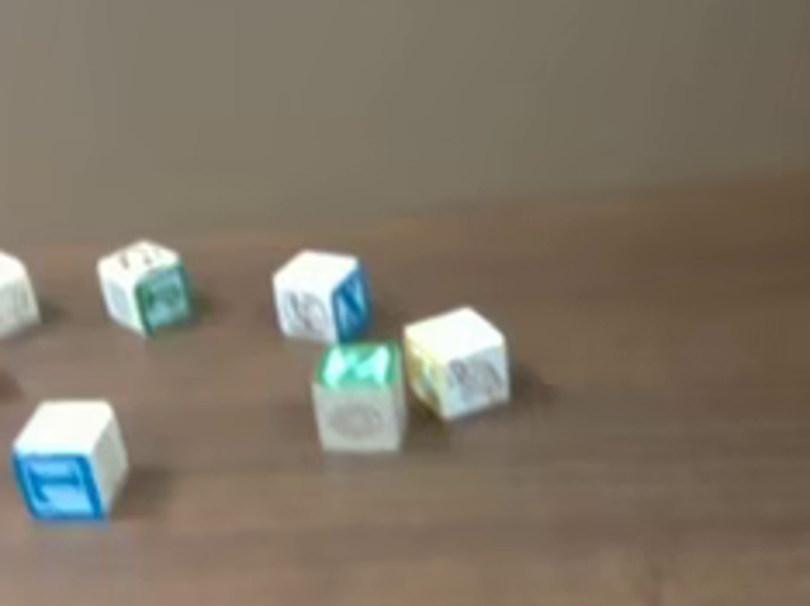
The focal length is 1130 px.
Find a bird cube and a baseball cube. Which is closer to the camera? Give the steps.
Bird cube: pixel (74, 465), depth ~ 40.5 cm
Baseball cube: pixel (320, 282), depth ~ 50.4 cm
Depths: 40.5 < 50.4
Closer to the camera: bird cube
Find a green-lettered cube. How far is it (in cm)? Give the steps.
Pixel: (358, 372)
Opposite edges: (360, 344), (360, 451)
Apparent size = 451 - 344 = 107 px
Physical size ~ 4.1 cm
Distance = focal length * physical size / apparent size = 1130 * 4.1 / 107 = 43.3 cm
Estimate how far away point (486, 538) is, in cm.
38.2
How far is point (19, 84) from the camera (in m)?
0.60
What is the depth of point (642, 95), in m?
0.60
